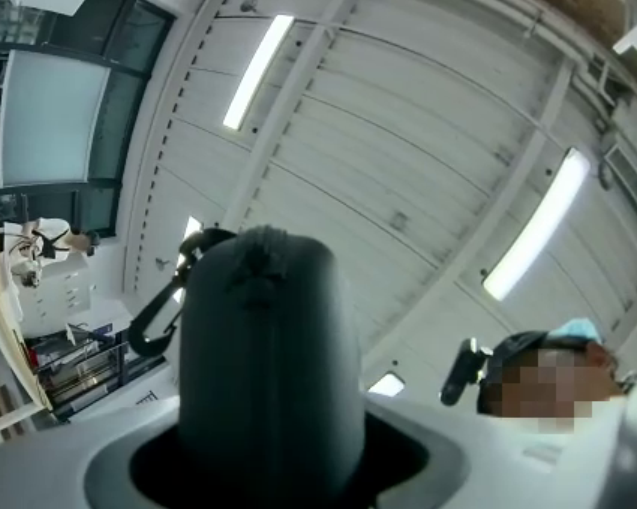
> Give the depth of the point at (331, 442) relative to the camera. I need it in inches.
2.3 inches
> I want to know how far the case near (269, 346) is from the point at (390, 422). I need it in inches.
2.1 inches
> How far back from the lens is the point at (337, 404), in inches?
2.5 inches
